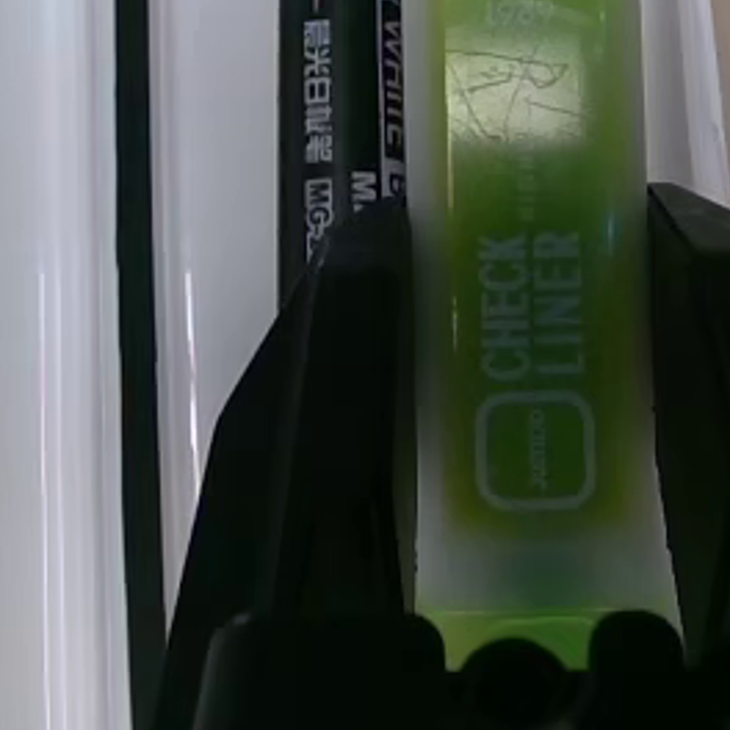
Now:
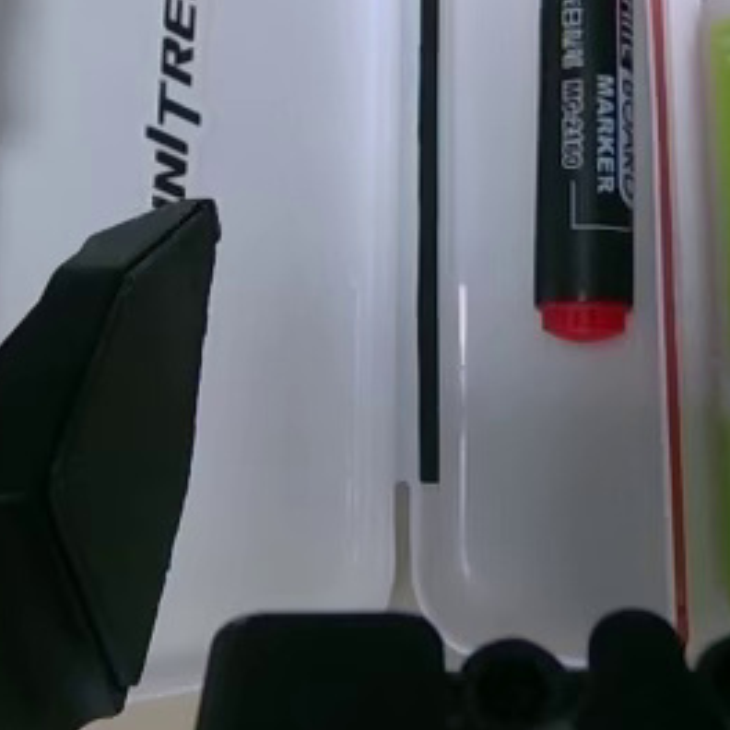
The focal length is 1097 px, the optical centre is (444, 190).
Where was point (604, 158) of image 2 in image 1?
hidden
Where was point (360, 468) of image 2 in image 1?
[50, 723]
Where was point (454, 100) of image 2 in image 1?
[172, 196]
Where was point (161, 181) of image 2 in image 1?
out of view
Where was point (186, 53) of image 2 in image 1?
out of view
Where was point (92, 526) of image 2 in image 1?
on the gripper
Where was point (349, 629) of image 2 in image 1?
on the gripper
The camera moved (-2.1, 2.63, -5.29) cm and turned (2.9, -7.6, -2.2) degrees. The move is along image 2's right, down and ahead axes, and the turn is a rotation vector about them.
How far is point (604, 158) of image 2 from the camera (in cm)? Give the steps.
In image 1: hidden, so can't triangulate
Estimated depth ≈ 20.1 cm
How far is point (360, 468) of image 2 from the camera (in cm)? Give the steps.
In image 1: (50, 723)
Lens distortion: small
With the camera's turn undone = (50, 723) rotated by (-2.9, 7.6, 2.2) degrees = (179, 758)
Disparity in y = 758 - 468 = 290 px
Pixels from centre = 758 - 190 = 568 px
Depth = (focal length × move down - pixels from centre × move ahead) / disparity = (1097 × 2.63 - 568 × (-5.29)) / 290 = (2885.11 - (-3004.72)) / 290 = 5889.83 / 290 = 20.3 cm
